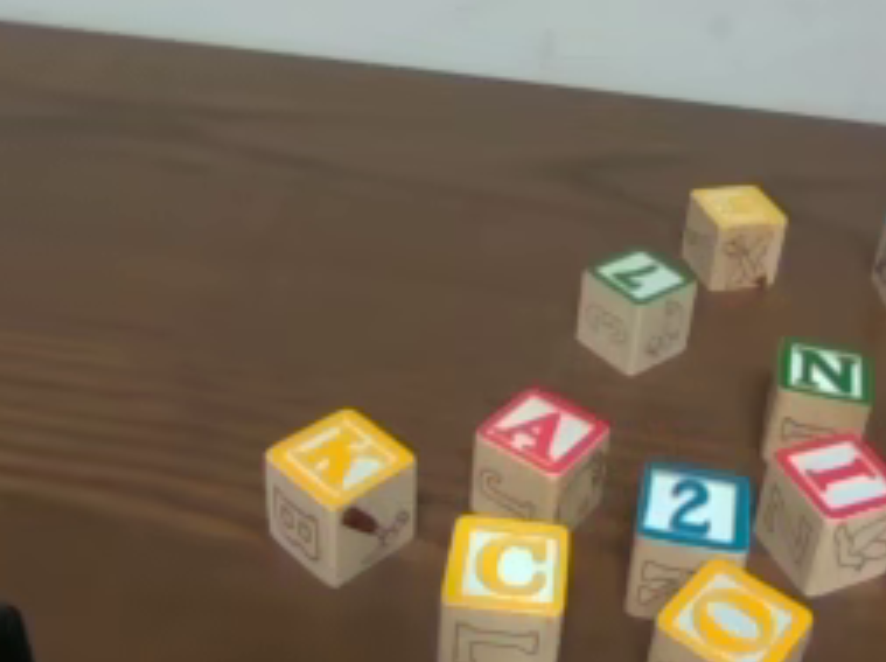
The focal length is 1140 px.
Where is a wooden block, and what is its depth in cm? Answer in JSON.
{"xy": [726, 653], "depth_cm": 26.5}
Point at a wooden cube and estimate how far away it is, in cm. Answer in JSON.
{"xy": [835, 495], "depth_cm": 31.3}
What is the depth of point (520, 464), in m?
0.315
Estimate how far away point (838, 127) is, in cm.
60.5
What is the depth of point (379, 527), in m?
0.310
